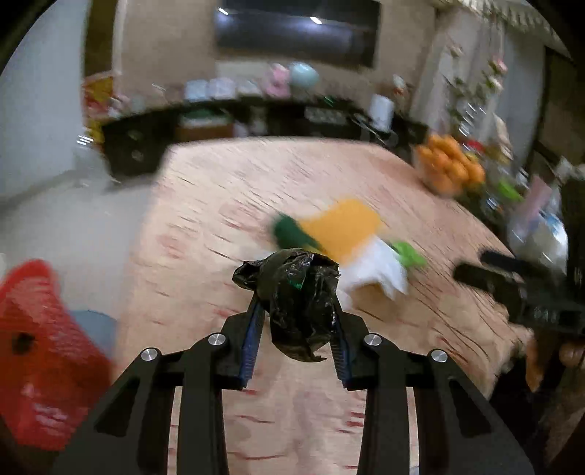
camera distance: the spot at pixel [414, 271] less than the spot at pixel [423, 136]? True or false?
true

Are the camera and the spot at pixel [164, 209] less than 20 inches apart? True or false?
true

What's the distance to the spot at pixel [420, 370] from the camera position?
I'd estimate 2.5 inches.

Camera-to-spot at pixel [272, 396] range?
About 5.5 inches.

Please estimate how far the spot at pixel [272, 396] lies from the spot at pixel [420, 370].
4.7 inches or so.

